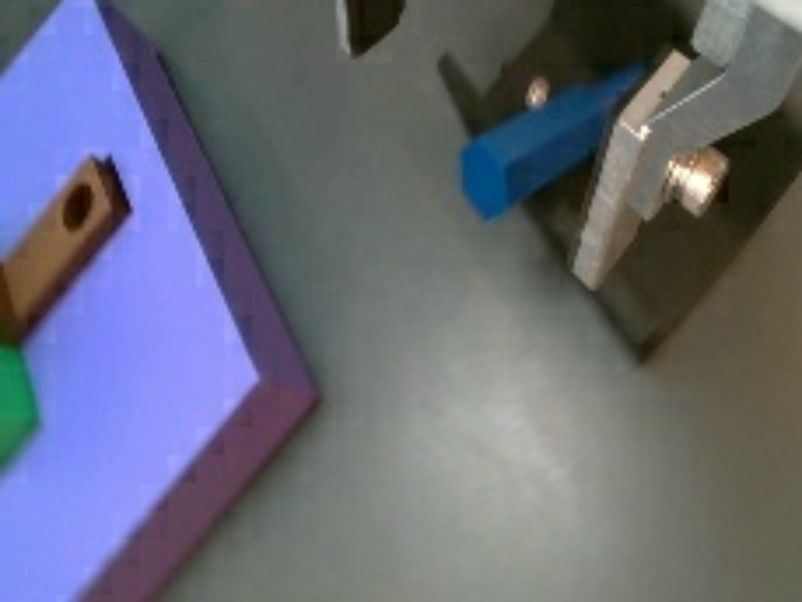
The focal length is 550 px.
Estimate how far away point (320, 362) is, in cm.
27.4
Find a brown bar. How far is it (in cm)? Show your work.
Position in the image: (89, 211)
Edge pixels: (31, 231), (79, 271)
Size in pixels = √((79 - 31)² + (271 - 231)²) = 62 px
True size ≈ 3.1 cm
Depth = focal length · true size / size in pixels = 550 · 3.1 / 62 = 27.5 cm
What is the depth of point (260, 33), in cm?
33.9
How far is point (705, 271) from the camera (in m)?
0.223
